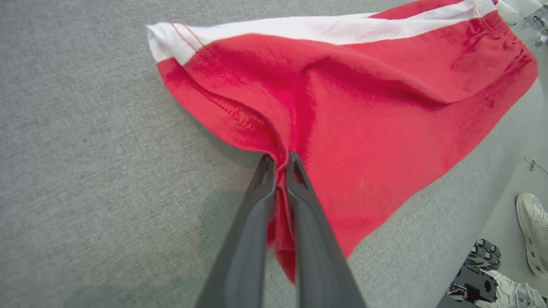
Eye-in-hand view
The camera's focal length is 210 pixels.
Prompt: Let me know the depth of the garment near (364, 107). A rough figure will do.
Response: Close to 16 centimetres.

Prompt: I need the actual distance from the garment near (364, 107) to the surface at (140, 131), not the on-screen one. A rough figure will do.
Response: Looks like 15 centimetres.

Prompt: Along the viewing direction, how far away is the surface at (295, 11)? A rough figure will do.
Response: Depth: 19 centimetres.

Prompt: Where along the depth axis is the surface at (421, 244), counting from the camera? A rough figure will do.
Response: 17 centimetres or so.

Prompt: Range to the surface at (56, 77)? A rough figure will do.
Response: Around 11 centimetres.

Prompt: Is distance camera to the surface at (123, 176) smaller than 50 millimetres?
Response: No

